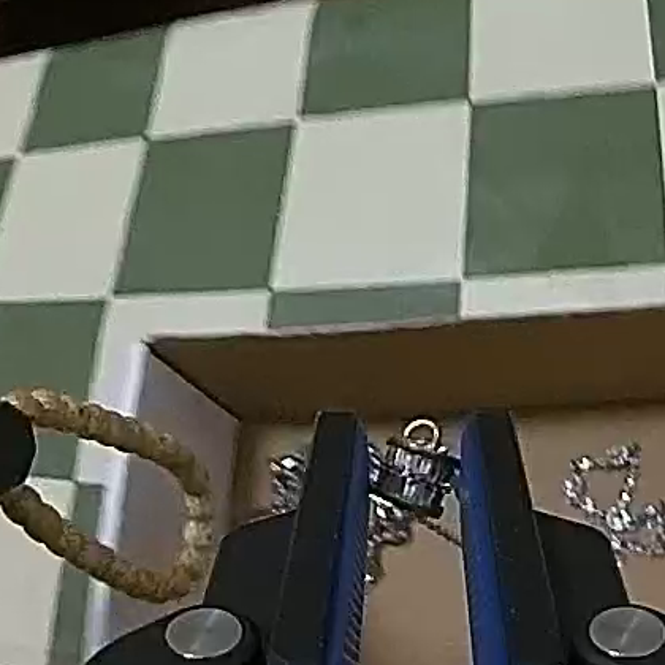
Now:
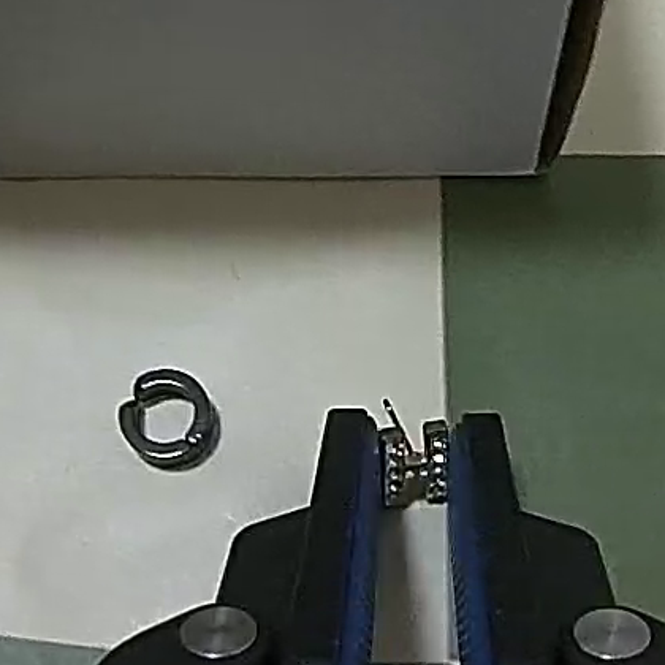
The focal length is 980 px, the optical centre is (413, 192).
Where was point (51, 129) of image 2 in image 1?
out of view
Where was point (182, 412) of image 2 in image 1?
out of view
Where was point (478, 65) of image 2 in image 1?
out of view
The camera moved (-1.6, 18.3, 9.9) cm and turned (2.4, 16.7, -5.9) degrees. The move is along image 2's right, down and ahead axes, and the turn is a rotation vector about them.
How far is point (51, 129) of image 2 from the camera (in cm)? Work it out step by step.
In image 1: out of view, so can't triangulate
Estimated depth ≈ 14.1 cm
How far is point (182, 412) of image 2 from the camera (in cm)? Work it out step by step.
In image 1: out of view, so can't triangulate
Estimated depth ≈ 13.2 cm
